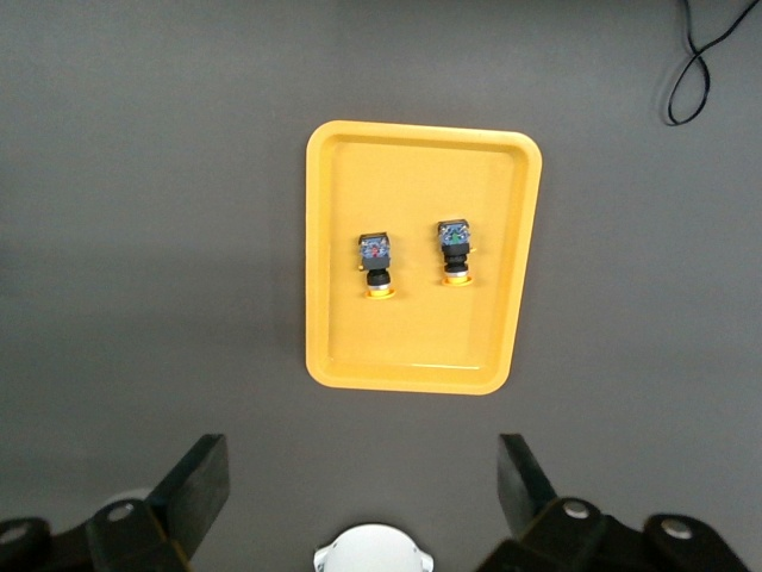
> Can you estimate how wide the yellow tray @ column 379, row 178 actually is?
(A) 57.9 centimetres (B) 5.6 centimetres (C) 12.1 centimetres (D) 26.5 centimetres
D
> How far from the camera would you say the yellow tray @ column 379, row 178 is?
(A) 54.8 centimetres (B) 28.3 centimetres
A
